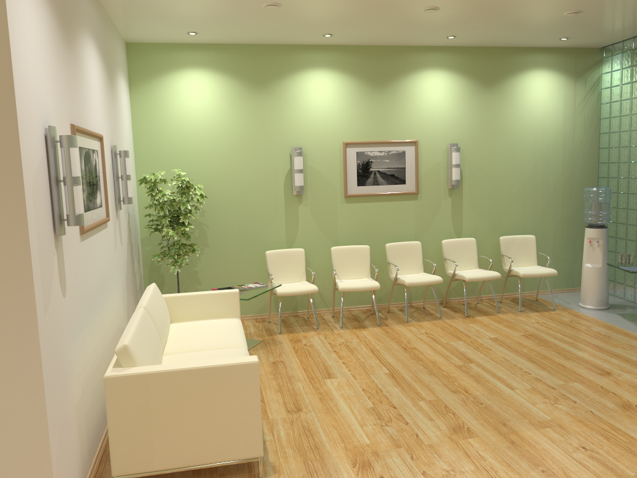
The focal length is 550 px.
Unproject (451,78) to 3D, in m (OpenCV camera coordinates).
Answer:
(1.72, -2.07, 7.11)

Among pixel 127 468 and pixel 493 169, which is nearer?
pixel 127 468

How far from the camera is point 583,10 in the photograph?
18.4ft

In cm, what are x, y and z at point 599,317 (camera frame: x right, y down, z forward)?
(332, 93, 651)

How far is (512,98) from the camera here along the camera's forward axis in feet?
24.0

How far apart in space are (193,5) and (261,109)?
6.05 ft

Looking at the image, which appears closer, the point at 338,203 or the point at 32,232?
the point at 32,232

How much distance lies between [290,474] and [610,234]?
6.05 meters

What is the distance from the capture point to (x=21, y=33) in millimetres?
2582

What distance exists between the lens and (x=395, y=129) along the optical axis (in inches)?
277

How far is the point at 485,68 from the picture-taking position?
23.6 ft

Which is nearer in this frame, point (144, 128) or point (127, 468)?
point (127, 468)

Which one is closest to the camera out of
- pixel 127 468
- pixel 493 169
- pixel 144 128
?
pixel 127 468

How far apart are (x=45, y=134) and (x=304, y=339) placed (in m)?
3.80

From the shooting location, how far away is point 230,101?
660 centimetres

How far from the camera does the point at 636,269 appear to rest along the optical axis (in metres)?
6.20

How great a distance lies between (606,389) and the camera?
447cm

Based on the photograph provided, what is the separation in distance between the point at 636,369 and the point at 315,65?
4728mm

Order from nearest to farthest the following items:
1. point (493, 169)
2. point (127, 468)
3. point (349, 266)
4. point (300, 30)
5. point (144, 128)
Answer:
point (127, 468)
point (300, 30)
point (144, 128)
point (349, 266)
point (493, 169)

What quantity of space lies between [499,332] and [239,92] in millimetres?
4082

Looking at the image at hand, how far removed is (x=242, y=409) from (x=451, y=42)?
5403mm

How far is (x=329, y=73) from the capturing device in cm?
679

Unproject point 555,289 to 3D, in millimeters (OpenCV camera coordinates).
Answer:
(3347, 706, 7781)
